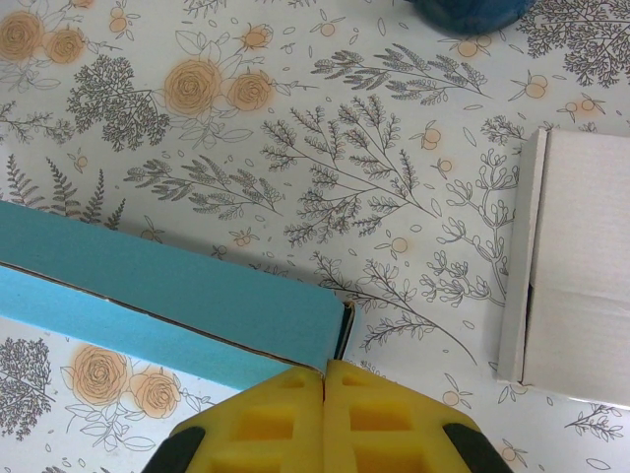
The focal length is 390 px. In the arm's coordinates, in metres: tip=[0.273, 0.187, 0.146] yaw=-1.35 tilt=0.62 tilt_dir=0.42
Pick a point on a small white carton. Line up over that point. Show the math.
Small white carton: at (581, 267)
Spot straight below the gripper: (353, 335)
Offset right in the picture ≈ 0.113 m
Offset up in the picture ≈ 0.034 m
Picture right, in the arm's axes = (cos(yaw), sin(yaw)) = (cos(-1.35), sin(-1.35)) = (0.219, -0.976)
Picture up, in the arm's axes = (-sin(yaw), cos(yaw)) = (0.976, 0.219)
Move = offset right × picture right + offset up × picture up = 0.113 × (0.219, -0.976) + 0.034 × (0.976, 0.219) = (0.058, -0.103) m
Goal = tip + move = (0.273, 0.187) + (0.058, -0.103) = (0.331, 0.084) m
Distance to move = √(0.058² + (-0.103)²) = 0.118 m
Lined up before the move (within 0.02 m)? 0.118 ≥ 0.02, so no
